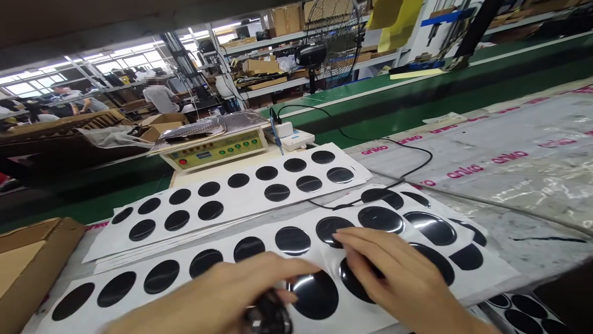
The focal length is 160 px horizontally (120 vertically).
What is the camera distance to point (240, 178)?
33.8 cm

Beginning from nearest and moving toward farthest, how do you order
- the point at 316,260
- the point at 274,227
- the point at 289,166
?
the point at 316,260, the point at 274,227, the point at 289,166

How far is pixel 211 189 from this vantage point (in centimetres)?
31.6

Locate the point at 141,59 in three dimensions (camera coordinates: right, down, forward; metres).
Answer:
(-5.313, -4.899, 4.715)

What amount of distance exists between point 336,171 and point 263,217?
0.615 ft

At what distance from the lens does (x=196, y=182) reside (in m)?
0.342

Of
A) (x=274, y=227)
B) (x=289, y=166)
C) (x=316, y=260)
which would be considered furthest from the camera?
(x=289, y=166)

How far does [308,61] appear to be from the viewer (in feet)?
3.645

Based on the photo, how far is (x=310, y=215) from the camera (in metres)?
0.274

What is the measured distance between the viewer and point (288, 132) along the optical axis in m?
0.451

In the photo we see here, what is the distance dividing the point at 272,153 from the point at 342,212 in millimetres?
239

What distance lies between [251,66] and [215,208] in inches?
78.39

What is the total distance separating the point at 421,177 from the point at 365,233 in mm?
233

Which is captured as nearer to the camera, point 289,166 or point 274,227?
point 274,227

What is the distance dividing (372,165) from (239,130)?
317 millimetres

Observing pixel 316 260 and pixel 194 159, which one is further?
pixel 194 159

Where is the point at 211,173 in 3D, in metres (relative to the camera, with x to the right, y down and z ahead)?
(-0.212, 0.022, 0.369)

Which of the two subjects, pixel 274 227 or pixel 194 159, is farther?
pixel 194 159

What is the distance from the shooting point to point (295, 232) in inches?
9.43

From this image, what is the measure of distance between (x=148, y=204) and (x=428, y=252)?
1.590 ft

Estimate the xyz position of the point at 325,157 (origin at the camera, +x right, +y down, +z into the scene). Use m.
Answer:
(0.060, -0.028, 0.377)

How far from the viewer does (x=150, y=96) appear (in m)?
2.229

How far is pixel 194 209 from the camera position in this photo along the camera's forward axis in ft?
0.919
